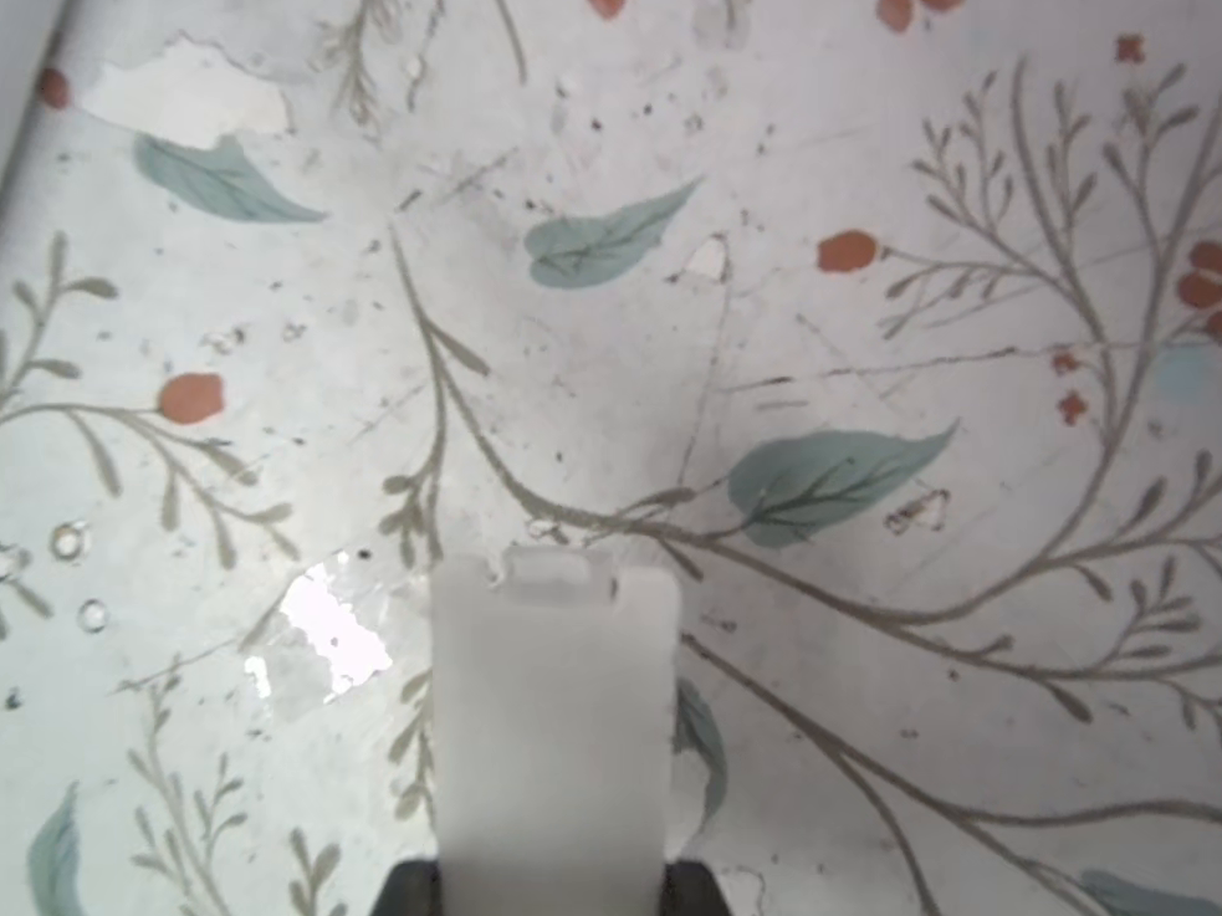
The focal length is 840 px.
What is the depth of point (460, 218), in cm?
12.3
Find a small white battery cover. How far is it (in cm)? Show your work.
Pixel: (574, 888)
Endpoints: (436, 812), (665, 812)
Size in the image = 665 − 436 = 229 px
Actual size ≈ 2.4 cm
Distance from the camera = focal length × actual size ÷ size in the image = 840 × 2.4 ÷ 229 = 8.8 cm
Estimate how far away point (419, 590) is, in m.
0.127
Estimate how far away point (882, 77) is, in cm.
11.6
